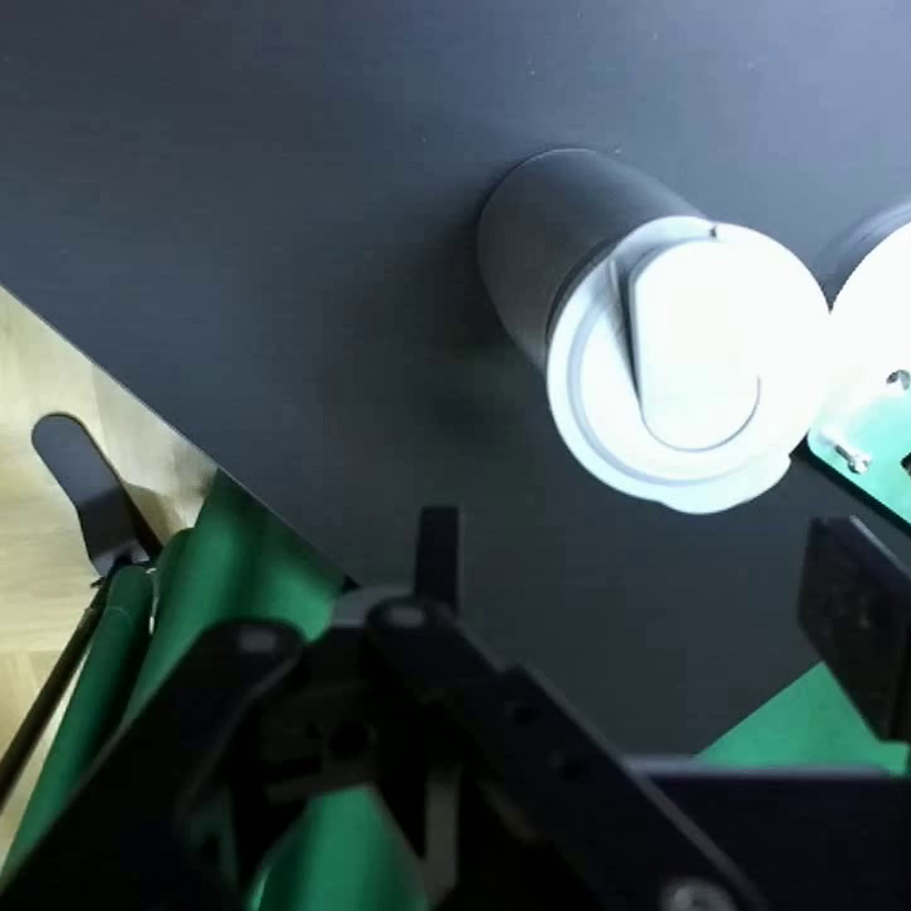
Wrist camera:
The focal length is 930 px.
Tell me how wide the lid at x=599, y=405 is.
8.8 cm.

What distance is the lid at x=599, y=405 from the camera at?
27.9 cm.

